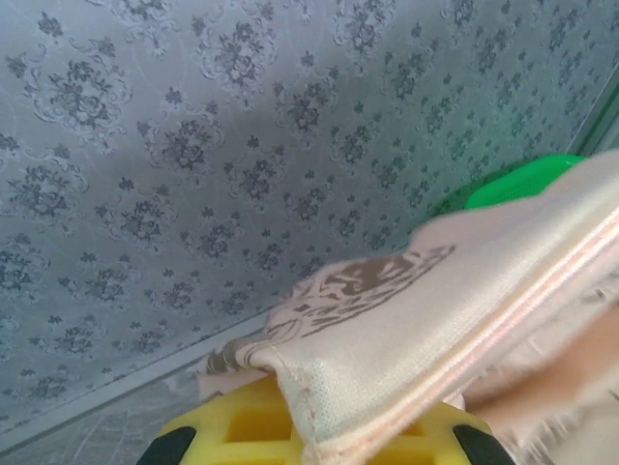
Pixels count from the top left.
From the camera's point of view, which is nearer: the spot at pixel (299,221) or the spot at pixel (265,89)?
the spot at pixel (265,89)
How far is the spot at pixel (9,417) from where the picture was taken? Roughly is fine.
I'd estimate 48 centimetres.
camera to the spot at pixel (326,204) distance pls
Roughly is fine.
About 49 centimetres.
